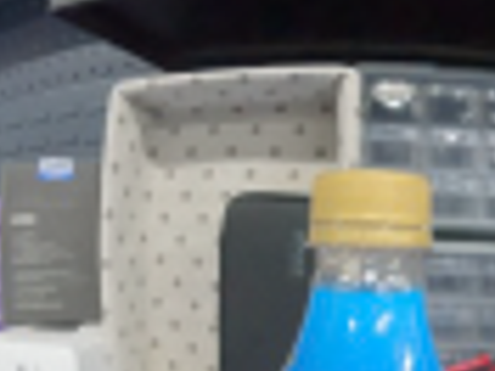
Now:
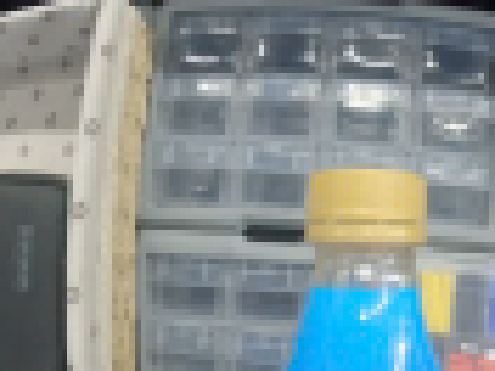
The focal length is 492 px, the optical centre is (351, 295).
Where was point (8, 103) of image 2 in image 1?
[224, 135]
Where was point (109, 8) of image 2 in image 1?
[352, 79]
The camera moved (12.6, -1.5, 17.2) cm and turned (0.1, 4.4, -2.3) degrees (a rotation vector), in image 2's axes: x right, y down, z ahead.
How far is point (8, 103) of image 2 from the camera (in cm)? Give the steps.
Same point in image 1: (224, 135)
Lens distortion: too large to triangulate
Depth by eye ≈ 31.7 cm
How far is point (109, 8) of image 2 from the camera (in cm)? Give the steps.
Same point in image 1: (352, 79)
Lens distortion: too large to triangulate
Depth by eye ≈ 23.6 cm
